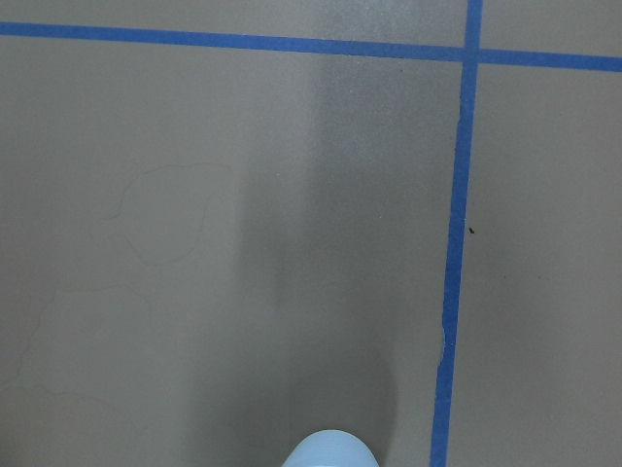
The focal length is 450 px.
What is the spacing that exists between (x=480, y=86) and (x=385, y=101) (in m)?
0.064

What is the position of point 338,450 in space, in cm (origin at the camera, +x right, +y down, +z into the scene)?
(1.5, 12.1, 24.8)

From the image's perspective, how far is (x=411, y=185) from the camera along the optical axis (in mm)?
298

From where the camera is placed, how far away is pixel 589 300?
283 millimetres

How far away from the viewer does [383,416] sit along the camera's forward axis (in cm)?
28.6

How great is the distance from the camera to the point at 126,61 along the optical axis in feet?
1.060

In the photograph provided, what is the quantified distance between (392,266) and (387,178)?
5.8 centimetres

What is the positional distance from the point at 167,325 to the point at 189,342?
1.9 cm

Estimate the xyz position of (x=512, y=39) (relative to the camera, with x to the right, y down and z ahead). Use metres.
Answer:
(0.136, -0.130, 0.302)

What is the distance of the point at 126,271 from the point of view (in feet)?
1.014

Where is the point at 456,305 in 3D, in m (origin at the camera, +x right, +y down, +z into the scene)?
(0.093, 0.047, 0.289)

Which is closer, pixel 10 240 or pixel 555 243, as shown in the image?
pixel 555 243

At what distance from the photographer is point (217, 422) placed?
0.967 ft

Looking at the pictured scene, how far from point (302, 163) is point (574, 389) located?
22.5 cm

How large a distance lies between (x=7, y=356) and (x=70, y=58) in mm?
217

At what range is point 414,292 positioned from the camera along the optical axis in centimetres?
29.2

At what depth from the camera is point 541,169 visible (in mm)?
293

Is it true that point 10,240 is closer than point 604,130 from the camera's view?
No

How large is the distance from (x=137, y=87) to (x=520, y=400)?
33.3 centimetres

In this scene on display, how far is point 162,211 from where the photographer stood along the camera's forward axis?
31.1 cm

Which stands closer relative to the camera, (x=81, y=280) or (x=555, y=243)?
(x=555, y=243)
